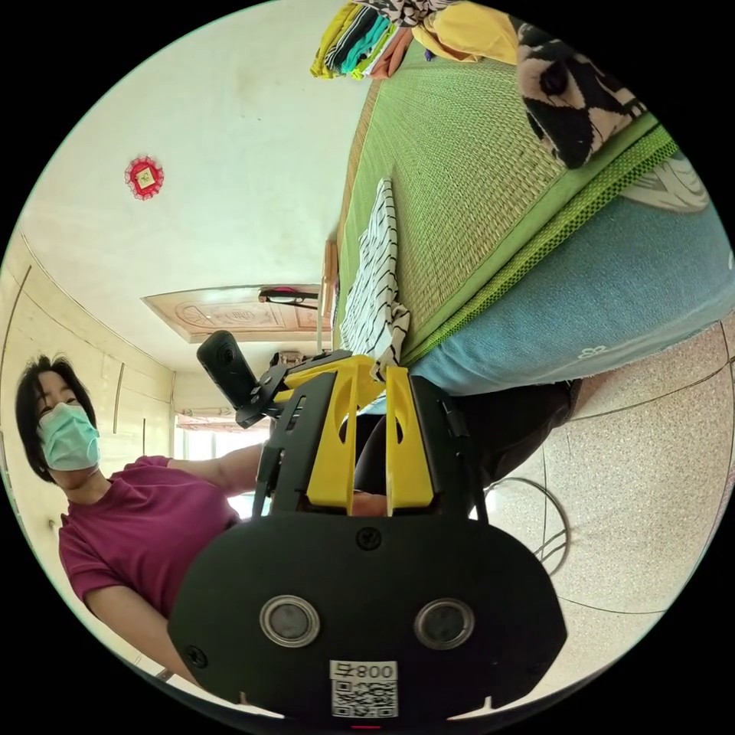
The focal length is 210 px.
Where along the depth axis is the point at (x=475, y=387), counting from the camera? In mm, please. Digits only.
203

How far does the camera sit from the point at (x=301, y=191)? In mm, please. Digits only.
839

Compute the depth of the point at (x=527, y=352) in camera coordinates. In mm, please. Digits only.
128

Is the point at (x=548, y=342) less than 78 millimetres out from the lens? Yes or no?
no

